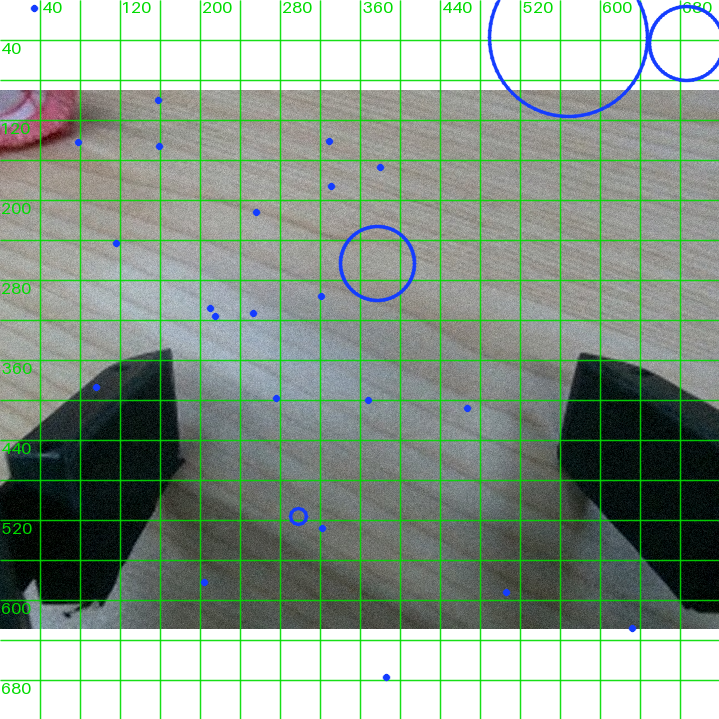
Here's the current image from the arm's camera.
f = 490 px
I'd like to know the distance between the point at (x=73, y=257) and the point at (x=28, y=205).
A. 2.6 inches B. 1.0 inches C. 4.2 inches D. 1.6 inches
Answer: B
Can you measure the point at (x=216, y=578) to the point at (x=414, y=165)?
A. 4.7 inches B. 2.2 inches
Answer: A
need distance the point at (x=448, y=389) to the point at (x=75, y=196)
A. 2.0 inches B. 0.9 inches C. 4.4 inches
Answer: C
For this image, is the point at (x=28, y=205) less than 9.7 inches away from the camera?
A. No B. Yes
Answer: B
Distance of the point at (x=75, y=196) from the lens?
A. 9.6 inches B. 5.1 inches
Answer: B
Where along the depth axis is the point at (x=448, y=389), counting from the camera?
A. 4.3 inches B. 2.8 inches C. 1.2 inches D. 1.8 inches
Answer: A
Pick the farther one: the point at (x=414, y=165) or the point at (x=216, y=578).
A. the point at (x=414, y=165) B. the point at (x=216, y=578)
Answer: A
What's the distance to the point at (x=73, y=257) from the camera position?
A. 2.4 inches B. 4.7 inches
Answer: B
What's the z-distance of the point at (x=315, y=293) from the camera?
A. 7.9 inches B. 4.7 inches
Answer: B
